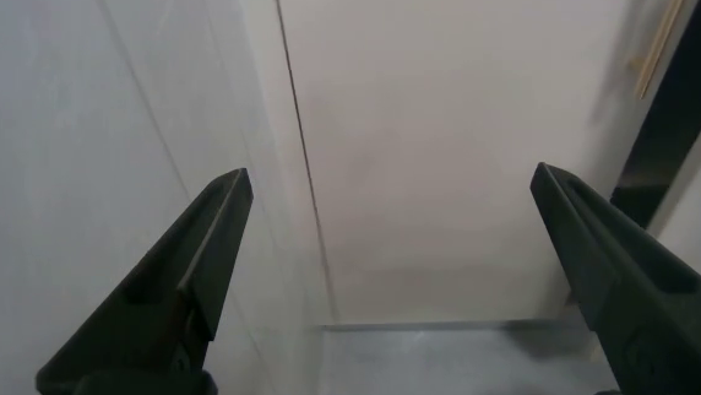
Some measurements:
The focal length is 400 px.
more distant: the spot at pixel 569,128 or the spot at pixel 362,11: The spot at pixel 569,128.
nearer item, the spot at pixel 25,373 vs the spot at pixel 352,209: The spot at pixel 25,373.
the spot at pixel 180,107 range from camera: 33.9 centimeters.
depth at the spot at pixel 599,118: 52.0 centimeters.
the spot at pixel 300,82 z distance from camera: 50.4 centimeters.
